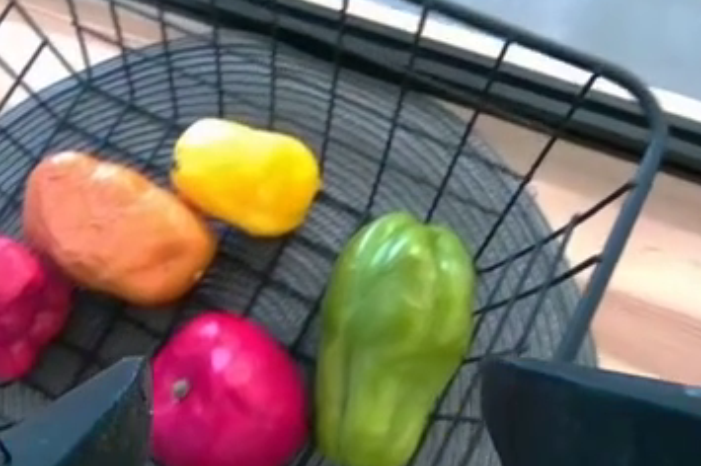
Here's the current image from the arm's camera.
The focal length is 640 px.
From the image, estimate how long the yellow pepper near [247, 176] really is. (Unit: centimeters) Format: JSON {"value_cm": 6.7}
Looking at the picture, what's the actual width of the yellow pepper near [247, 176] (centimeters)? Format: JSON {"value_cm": 4.4}
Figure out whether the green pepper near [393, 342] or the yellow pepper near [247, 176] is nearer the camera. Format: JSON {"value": "green pepper"}
